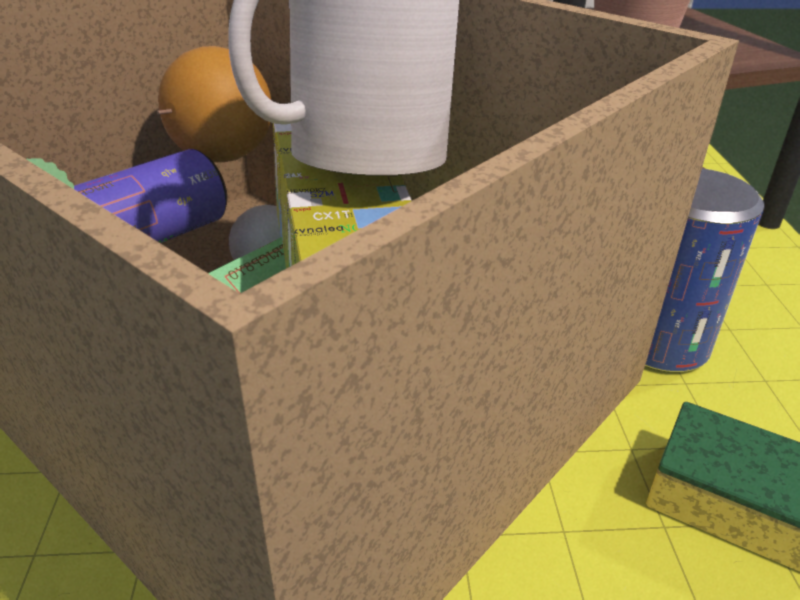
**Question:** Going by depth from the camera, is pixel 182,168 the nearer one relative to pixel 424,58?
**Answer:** Nope.

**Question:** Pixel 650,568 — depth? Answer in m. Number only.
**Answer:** 0.358

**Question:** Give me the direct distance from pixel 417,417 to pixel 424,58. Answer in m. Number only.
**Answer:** 0.188

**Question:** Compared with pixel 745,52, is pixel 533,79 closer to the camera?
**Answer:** Yep.

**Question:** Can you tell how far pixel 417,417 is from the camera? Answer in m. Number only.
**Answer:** 0.243

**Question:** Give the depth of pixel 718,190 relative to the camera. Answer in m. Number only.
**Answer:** 0.426

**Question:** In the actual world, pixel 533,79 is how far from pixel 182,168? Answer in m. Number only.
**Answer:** 0.236

